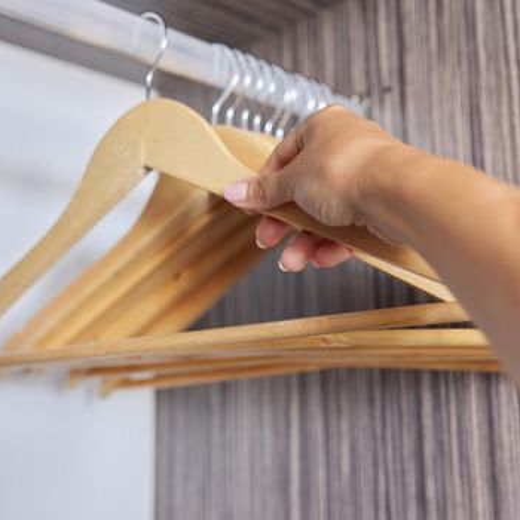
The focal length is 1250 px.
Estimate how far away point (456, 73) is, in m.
1.089
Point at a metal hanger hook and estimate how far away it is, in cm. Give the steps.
Location: (159, 51)
Edge pixels: (149, 98), (158, 14)
Apparent span = √((158 - 149)² + (98 - 14)²) = 84 px
Real span ≈ 6.5 cm
Depth = focal length × real span / apparent span = 1250 × 6.5 / 84 = 96.7 cm
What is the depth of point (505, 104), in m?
1.045
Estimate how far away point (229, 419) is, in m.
1.269
